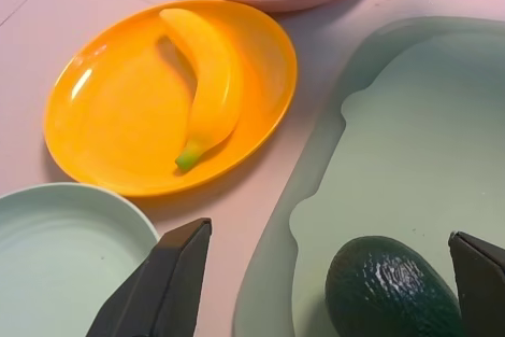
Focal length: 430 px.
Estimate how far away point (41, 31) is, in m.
0.429
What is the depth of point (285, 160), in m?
0.291
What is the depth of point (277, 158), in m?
0.294
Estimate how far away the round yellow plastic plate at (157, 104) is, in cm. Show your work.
Real size ≈ 19.9 cm
Edge pixels: (52, 157), (288, 39)
Apparent size = √((288 - 52)² + (157 - 39)²) = 264 px
Depth = focal length · real size / apparent size = 430 · 19.9 / 264 = 32.4 cm
